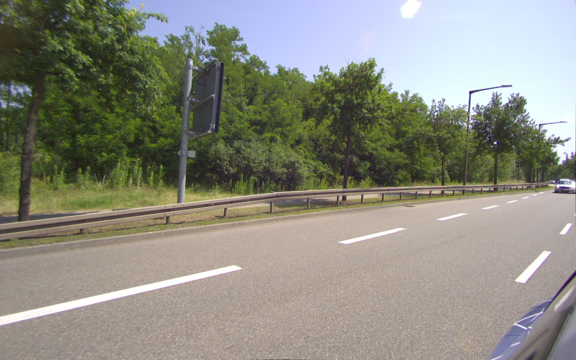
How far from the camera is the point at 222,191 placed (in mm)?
17244

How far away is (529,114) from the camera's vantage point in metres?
29.1

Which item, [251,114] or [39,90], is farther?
[251,114]

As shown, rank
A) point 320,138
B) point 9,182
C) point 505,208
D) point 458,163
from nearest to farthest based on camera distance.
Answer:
point 9,182, point 505,208, point 320,138, point 458,163

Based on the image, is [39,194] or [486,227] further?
[39,194]

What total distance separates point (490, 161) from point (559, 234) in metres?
41.0

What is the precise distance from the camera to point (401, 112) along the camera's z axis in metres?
28.2

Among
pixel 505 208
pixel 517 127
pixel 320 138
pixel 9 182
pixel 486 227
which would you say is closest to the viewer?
pixel 486 227

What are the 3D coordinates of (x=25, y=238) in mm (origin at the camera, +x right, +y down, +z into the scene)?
(-5284, 1225, 6087)

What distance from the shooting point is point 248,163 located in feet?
58.1

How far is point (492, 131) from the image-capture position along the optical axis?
96.4ft

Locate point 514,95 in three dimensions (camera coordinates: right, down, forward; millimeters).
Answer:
(22027, -7432, 28451)

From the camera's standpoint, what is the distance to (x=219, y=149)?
17.1 m

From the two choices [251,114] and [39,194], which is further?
[251,114]

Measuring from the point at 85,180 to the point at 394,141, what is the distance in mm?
23782

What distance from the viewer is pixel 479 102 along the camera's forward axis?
99.1 ft

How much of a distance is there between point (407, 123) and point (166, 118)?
2113 centimetres

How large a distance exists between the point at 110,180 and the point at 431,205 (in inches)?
653

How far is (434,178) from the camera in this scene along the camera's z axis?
3732 cm

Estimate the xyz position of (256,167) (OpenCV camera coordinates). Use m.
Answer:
(-1.64, -0.51, 17.32)

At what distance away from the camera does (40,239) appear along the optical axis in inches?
241

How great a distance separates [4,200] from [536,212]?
71.6ft

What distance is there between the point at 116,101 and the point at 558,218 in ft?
52.6
